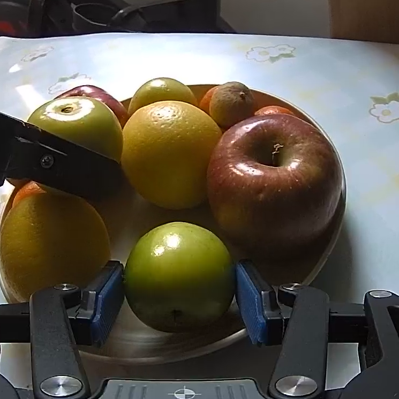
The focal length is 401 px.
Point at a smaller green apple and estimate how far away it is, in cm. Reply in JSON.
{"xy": [180, 272], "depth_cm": 12.4}
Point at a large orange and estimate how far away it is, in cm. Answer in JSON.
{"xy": [54, 235], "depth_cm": 17.1}
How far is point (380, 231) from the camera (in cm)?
19.2
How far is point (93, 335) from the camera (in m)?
0.09
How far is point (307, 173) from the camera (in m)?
0.16
